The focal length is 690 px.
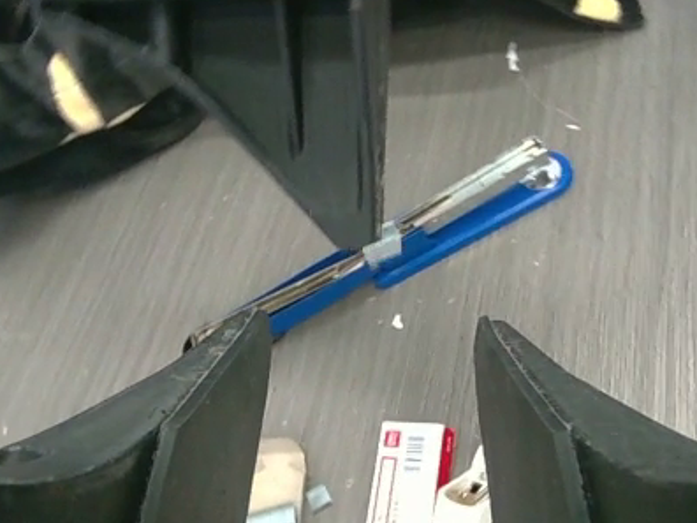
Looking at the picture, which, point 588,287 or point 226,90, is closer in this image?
point 226,90

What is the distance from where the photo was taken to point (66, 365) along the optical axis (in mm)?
549

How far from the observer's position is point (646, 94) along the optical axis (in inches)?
18.35

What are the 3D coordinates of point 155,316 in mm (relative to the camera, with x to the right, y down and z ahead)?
(-147, 42, 538)

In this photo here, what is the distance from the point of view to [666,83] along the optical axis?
46.4cm

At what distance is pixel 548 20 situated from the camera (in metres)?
0.536

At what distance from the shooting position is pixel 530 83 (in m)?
0.511

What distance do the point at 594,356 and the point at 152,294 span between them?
33.7cm

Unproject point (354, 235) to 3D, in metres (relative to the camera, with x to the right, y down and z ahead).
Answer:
(0.002, -0.008, 0.210)

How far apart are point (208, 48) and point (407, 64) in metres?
0.393

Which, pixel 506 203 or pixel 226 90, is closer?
pixel 226 90

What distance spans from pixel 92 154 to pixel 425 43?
31.2 centimetres

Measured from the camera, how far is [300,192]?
211mm

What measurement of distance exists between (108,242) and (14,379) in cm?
13.2

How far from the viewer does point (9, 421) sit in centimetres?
54.2

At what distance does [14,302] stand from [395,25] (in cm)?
41.1

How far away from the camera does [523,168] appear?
1.430 ft

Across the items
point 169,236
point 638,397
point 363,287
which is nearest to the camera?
point 638,397

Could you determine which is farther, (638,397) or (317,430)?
(317,430)

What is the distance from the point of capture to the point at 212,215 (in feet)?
1.871

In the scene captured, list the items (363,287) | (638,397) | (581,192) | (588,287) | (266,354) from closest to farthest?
(266,354), (638,397), (588,287), (581,192), (363,287)

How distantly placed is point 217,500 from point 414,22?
1.843 ft

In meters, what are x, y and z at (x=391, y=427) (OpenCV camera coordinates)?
(0.025, 0.095, 0.400)
